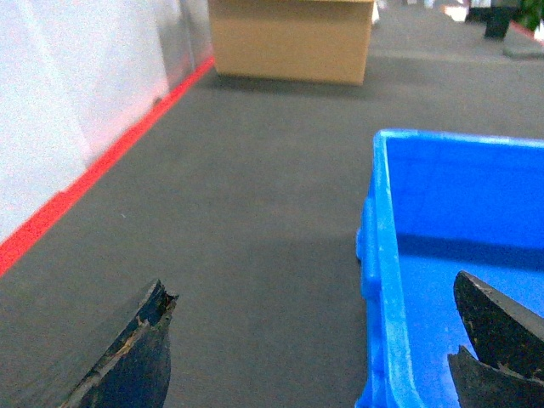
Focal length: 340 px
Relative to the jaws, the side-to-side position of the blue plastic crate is 22.1 centimetres right.
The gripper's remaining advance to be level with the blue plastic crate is 31.1 centimetres.
